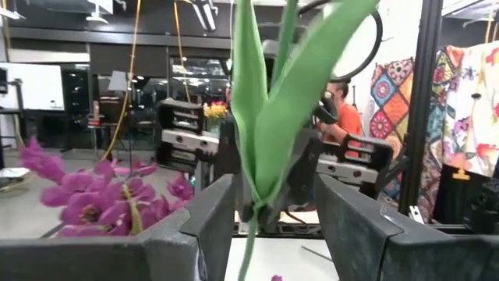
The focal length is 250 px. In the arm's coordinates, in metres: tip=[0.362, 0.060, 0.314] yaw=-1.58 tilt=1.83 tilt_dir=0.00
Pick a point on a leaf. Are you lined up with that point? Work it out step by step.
Leaf: pixel (297, 93)
Spot straight below the gripper: (275, 187)
Gap right in the picture ~ 0.005 m
Gap up in the picture ~ -0.016 m, after correcting for the viewing angle (in raw pixels, the point is above the landing spot)
Picture right, in the arm's axes = (cos(yaw), sin(yaw)) = (cos(-1.58), sin(-1.58)) = (-0.009, -1.000)
Picture up, in the arm's axes = (-sin(yaw), cos(yaw)) = (1.000, -0.009)
Move = gap right * picture right + gap up * picture up = 0.005 * (-0.009, -1.000) + (-0.016) * (1.000, -0.009) = (-0.016, -0.005) m
New position = tip + move = (0.362, 0.060) + (-0.016, -0.005) = (0.346, 0.055) m
Length of the move = sqrt((-0.016)**2 + (-0.005)**2) = 0.017 m
Lined up (within 0.02 m)? 0.017 < 0.02, so yes
